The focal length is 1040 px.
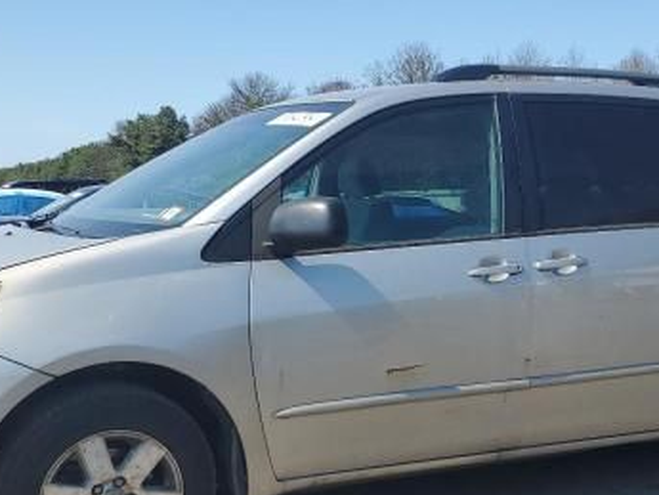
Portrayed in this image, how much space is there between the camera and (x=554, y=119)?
14.7ft

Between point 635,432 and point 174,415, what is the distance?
2.13 m

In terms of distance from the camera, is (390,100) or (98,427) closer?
(98,427)

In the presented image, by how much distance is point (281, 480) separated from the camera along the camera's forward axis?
3.81 meters

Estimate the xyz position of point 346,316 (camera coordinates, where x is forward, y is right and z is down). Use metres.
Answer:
(3.80, 0.06, 0.25)

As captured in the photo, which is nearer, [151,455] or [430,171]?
[151,455]

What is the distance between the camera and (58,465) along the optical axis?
3.41m

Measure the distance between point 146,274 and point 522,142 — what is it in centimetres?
171

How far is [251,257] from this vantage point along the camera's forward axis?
3742mm

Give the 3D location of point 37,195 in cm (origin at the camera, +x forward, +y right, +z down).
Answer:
(2295, -639, -112)

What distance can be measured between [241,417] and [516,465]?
206cm

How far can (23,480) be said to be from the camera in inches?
132

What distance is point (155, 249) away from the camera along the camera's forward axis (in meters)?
3.65

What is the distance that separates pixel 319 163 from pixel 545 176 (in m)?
1.00

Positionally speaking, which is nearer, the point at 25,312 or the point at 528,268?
the point at 25,312

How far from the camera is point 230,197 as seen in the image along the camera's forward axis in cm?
384

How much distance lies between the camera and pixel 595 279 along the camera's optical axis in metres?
4.28

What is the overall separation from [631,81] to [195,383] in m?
2.64

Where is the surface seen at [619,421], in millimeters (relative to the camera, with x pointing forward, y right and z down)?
(4448, 1258, 752)

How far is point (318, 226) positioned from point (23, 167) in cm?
7302

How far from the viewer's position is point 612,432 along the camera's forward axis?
14.6ft
